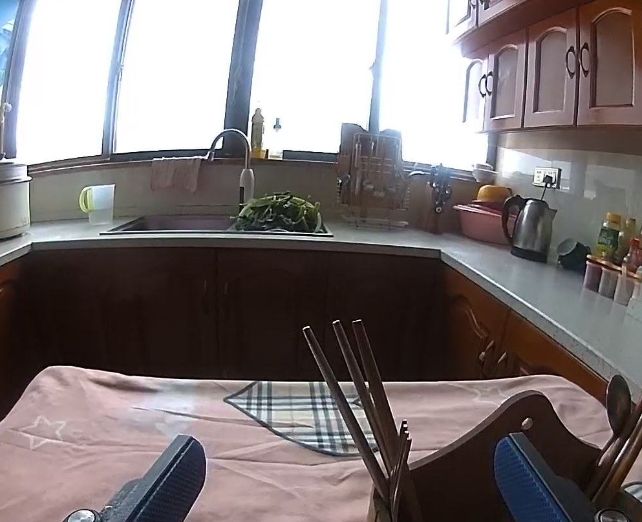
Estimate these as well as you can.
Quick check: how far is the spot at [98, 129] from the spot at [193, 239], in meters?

1.16m

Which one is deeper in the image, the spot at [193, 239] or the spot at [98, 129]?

The spot at [98, 129]

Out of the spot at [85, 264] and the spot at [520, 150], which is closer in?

The spot at [85, 264]

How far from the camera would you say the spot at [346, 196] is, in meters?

1.58m

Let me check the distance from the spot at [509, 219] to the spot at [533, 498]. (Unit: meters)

1.49m

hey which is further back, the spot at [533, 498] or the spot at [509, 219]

The spot at [509, 219]

